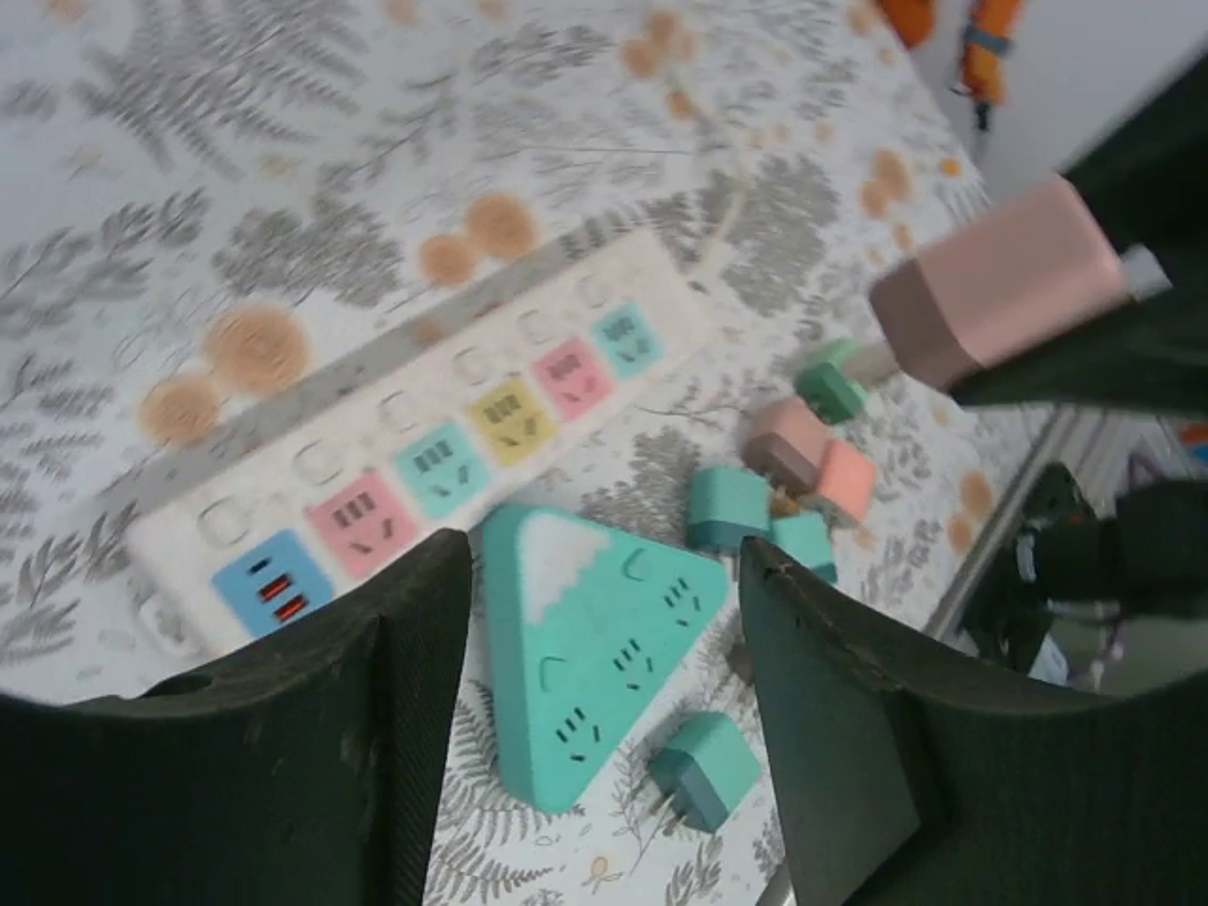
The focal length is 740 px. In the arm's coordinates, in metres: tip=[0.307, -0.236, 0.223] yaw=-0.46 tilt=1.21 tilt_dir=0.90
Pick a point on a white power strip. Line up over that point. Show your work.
White power strip: pixel (418, 453)
Going straight down, the gripper lands at: (381, 615)
Error right in the picture ~ 0.003 m
Error up in the picture ~ 0.068 m
Picture right, in the arm's axes = (cos(yaw), sin(yaw)) = (cos(-0.46), sin(-0.46)) = (0.896, -0.444)
Picture up, in the arm's axes = (-sin(yaw), cos(yaw)) = (0.444, 0.896)
Move = error right * picture right + error up * picture up = 0.003 * (0.896, -0.444) + 0.068 * (0.444, 0.896) = (0.033, 0.060) m
New position = tip + move = (0.307, -0.236) + (0.033, 0.060) = (0.340, -0.176) m
Distance to move = sqrt(0.033**2 + 0.060**2) = 0.068 m
Already lined up (within 0.02 m)? 0.068 >= 0.02, so no
